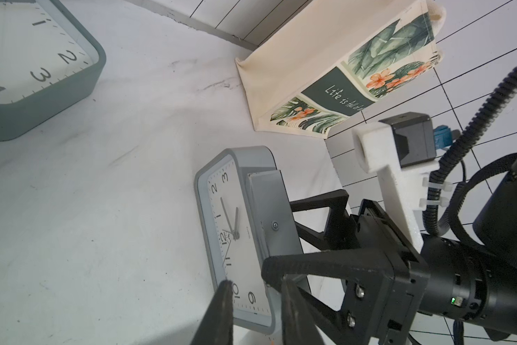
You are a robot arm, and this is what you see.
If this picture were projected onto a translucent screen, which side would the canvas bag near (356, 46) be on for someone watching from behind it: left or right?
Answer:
Left.
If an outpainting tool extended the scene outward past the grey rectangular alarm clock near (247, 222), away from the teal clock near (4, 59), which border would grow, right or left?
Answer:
Right.
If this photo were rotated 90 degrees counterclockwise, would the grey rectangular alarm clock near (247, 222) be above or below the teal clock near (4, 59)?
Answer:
Above.
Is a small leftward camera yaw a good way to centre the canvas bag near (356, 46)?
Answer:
No.
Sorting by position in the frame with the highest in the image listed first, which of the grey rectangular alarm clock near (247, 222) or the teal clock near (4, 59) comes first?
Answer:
The teal clock.
